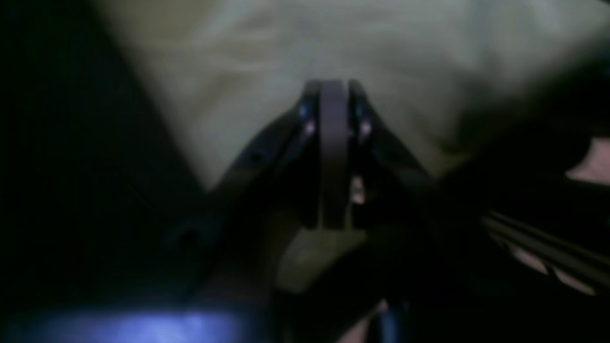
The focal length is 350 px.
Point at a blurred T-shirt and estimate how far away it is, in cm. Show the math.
Position in the image: (330, 0)
Endpoints: (115, 35), (609, 35)
Apparent span = 609 - 115 = 494 px
Actual span: about 25.8 cm
Distance = focal length * actual span / apparent span = 350 * 25.8 / 494 = 18.3 cm
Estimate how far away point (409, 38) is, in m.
0.18
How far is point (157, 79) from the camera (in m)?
0.17
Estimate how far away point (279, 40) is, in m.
0.18
